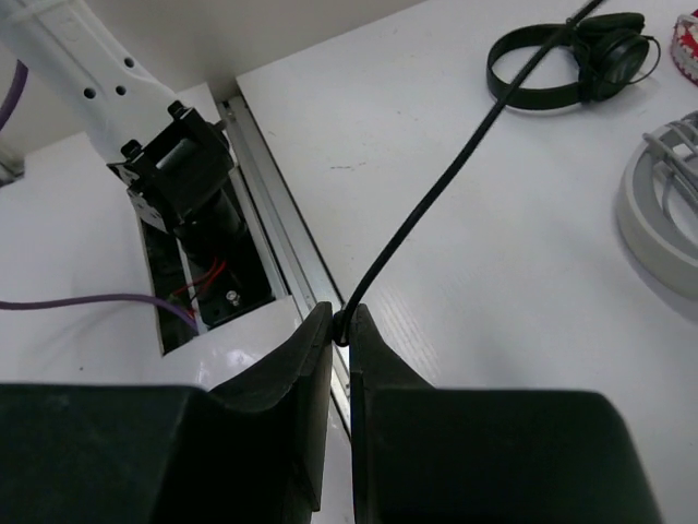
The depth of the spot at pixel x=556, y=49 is 54.0 cm.
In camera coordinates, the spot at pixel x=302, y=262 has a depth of 42.7 cm.
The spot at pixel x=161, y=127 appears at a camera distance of 30.8 cm.
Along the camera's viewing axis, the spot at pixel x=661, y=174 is 40.0 cm out.
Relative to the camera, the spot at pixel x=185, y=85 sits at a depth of 60.1 cm.
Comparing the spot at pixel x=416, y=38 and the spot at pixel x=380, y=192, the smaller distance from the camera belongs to the spot at pixel x=380, y=192.
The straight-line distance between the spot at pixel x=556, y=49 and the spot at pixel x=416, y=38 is 18.8 cm.
